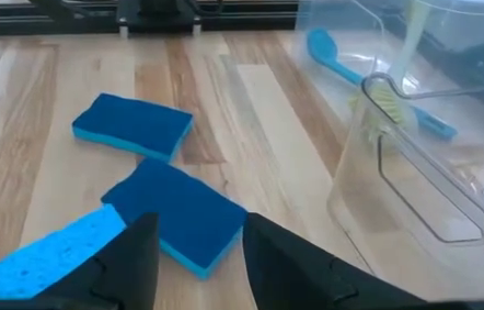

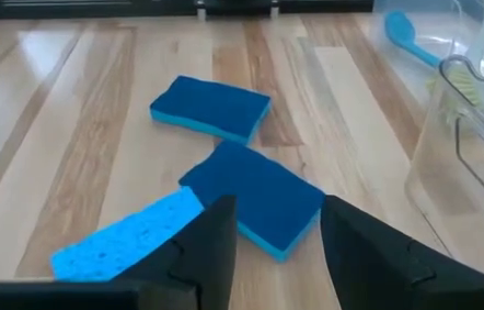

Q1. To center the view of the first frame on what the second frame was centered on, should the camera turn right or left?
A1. left

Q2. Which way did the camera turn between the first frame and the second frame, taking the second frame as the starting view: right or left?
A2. right

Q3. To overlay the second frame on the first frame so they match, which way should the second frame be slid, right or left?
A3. left

